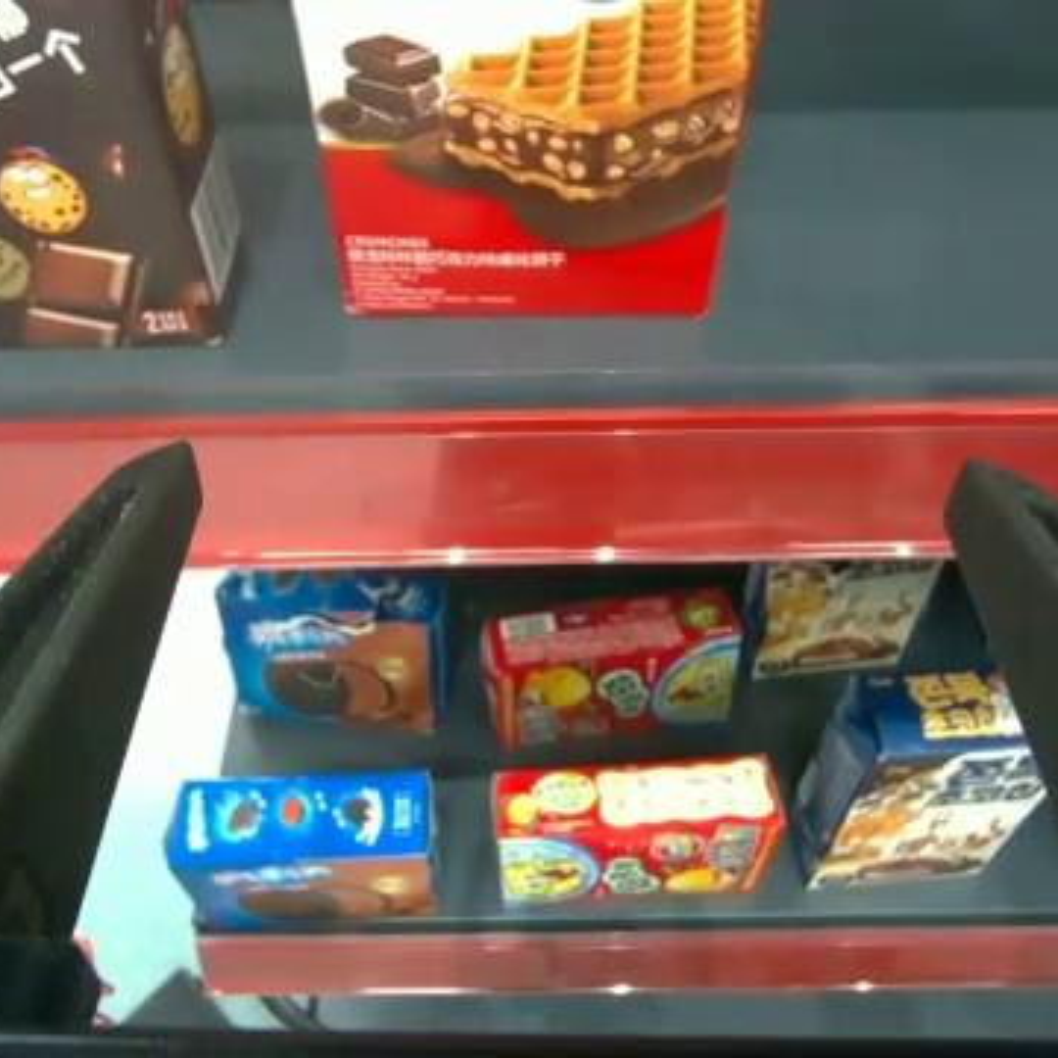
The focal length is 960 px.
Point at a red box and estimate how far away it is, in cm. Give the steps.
Position in the image: (624, 827)
Opposite edges: (498, 840), (783, 821)
Size in the image = √((783 - 498)² + (840 - 821)²) = 286 px
Physical size ≈ 14.3 cm
Depth = focal length × physical size / size in the image = 960 × 14.3 / 286 = 48.0 cm
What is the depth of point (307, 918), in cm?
51.7
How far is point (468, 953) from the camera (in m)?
0.53
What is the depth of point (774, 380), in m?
0.23
